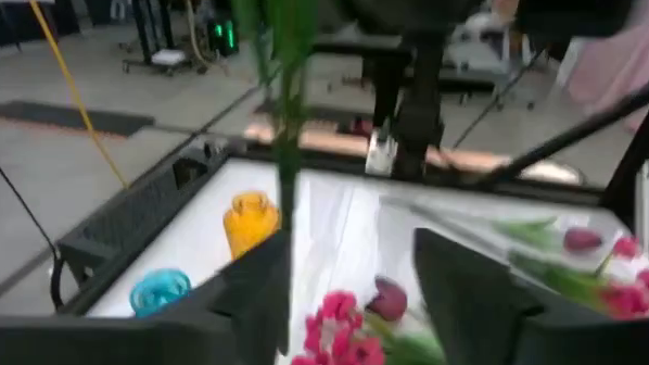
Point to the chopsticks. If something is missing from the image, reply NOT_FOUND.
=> NOT_FOUND
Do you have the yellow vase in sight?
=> Yes.
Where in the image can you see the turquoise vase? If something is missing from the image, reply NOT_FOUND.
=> (161, 289)
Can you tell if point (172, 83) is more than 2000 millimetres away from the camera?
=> Yes.
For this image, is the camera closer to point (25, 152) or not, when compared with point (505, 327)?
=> No.
